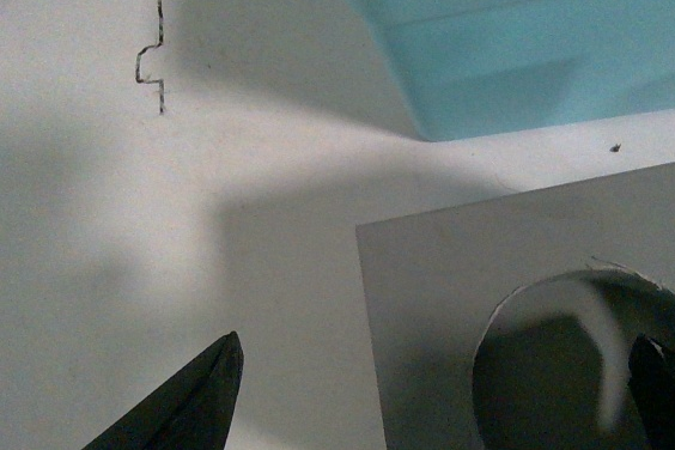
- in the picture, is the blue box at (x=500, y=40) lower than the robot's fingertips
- no
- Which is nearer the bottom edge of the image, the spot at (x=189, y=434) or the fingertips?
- the spot at (x=189, y=434)
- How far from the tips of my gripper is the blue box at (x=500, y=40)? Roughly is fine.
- 8 centimeters
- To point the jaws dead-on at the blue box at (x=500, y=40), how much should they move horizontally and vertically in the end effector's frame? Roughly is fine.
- 2 centimeters to the right; 5 centimeters up
